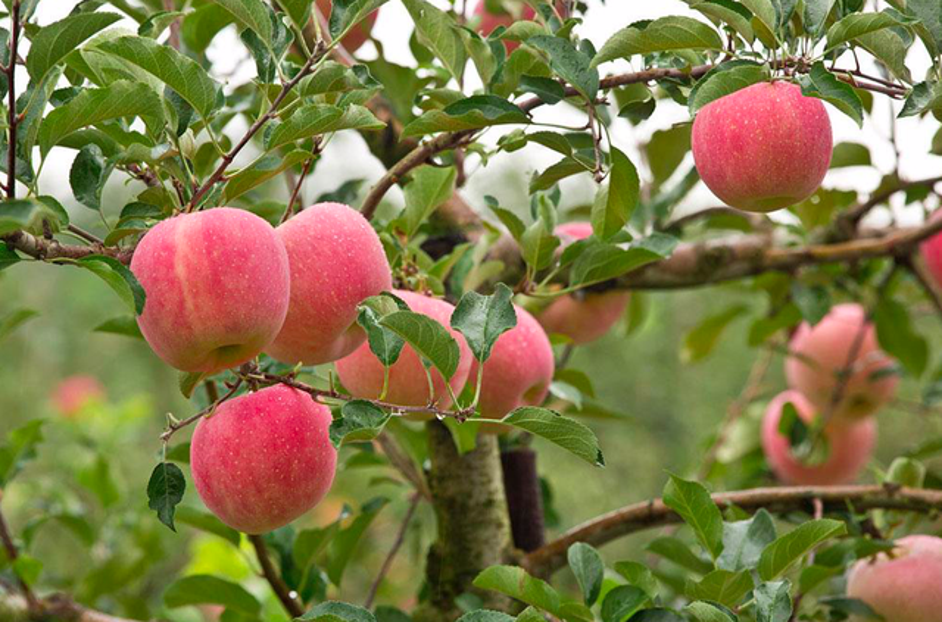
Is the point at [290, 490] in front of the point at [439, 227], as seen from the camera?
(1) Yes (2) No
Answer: (1)
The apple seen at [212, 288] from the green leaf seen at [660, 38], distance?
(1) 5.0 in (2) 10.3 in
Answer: (2)
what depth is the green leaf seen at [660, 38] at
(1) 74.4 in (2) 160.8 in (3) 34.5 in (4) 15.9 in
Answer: (3)
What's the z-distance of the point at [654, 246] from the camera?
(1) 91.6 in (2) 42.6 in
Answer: (2)
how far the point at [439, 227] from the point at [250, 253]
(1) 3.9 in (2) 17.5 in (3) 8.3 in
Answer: (2)
